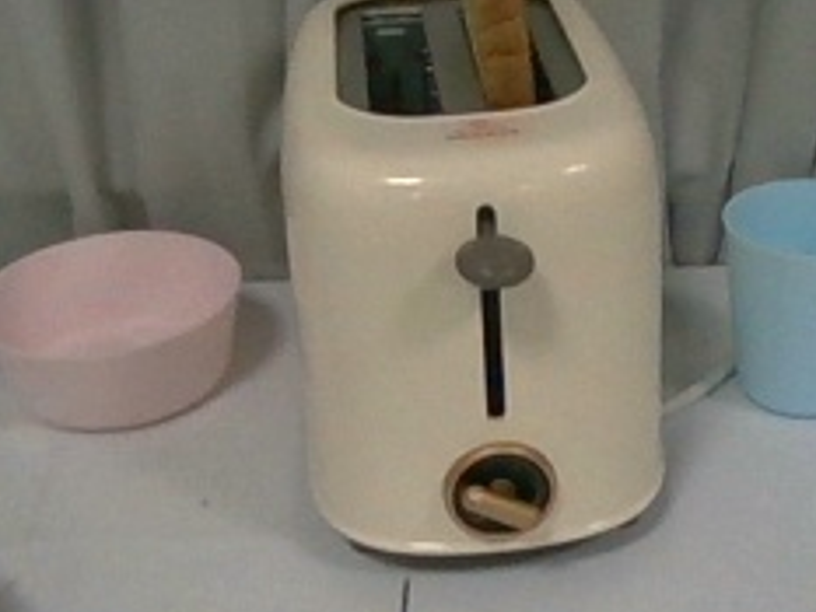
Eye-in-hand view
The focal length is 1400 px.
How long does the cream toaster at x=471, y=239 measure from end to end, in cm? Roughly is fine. About 19 cm, I think.
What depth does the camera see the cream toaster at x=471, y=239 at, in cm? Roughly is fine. Looks like 44 cm.
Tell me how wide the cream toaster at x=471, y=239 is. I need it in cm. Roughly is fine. Probably around 12 cm.
